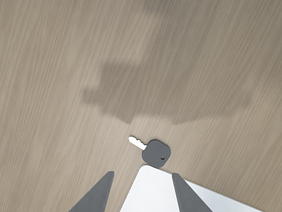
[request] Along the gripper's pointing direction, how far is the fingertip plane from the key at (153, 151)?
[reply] About 0.072 metres, forward only.
